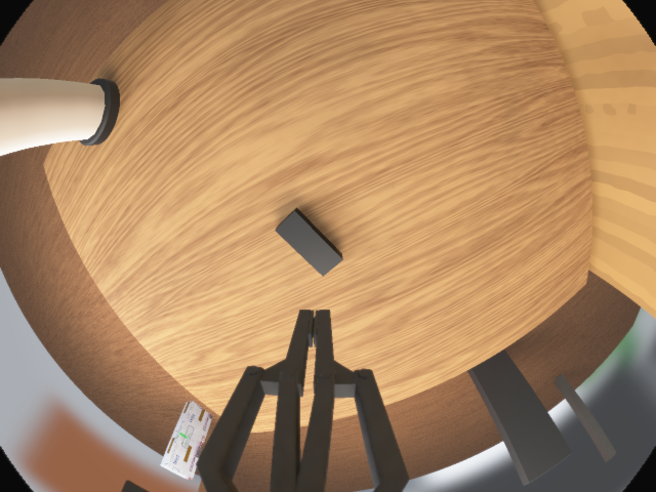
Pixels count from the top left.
Relative to the jaws and in their own frame, pixel (x=336, y=26) is one centimetre right, twenty-three centimetres up and eleven centimetres forward.
The Euclidean distance from the gripper fingertips to pixel (x=306, y=53) is twenty-three centimetres.
Centering the claw on pixel (x=575, y=218) means moving it forty centimetres right and four centimetres up.
Looking down the gripper's axis, the fingertips are behind the block by ten centimetres.
To reach the block, the hand has to go left.
